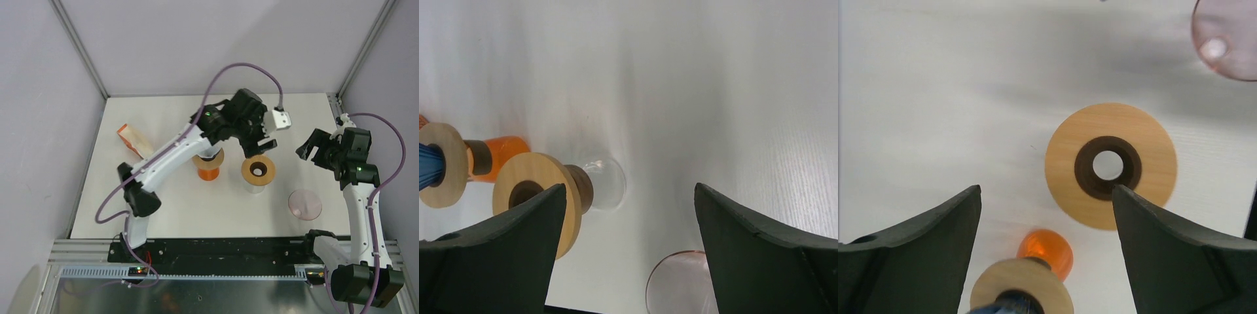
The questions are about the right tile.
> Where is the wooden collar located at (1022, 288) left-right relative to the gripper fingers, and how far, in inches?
1.1 in to the left, more or less.
